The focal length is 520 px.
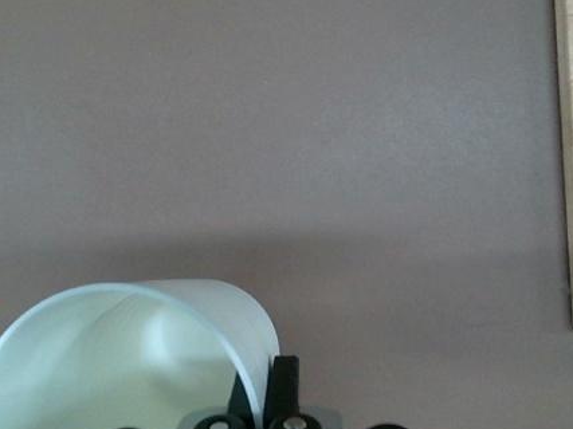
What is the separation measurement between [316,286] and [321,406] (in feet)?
0.247

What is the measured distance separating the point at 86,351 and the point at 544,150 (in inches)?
10.73

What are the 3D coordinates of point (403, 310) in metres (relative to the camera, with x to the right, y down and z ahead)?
(0.072, 0.059, 0.322)

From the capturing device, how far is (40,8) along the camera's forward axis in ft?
1.108

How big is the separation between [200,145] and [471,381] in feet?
0.734

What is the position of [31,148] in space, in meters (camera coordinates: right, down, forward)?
(-0.167, -0.044, 0.342)

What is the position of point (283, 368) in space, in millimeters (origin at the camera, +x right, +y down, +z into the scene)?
(-1, 45, 153)

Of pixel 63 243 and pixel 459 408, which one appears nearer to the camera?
pixel 459 408

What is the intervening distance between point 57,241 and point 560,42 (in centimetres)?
33.8

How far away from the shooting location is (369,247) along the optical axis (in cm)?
32.2

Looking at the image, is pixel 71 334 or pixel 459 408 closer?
pixel 71 334

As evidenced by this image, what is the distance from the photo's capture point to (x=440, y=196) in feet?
1.038

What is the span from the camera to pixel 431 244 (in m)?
0.318

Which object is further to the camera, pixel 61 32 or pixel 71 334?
pixel 61 32

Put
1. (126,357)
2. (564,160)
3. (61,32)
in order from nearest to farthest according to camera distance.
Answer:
(126,357)
(564,160)
(61,32)

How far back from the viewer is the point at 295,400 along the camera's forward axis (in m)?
0.135

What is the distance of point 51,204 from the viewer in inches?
13.48

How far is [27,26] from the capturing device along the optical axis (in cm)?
33.9

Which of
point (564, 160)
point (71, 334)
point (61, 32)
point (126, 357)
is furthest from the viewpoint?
point (61, 32)

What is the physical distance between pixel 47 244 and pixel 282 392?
25.9 centimetres

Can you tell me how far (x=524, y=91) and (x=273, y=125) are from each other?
0.155 metres

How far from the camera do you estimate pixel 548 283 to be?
12.27 inches

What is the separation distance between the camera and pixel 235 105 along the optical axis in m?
0.327
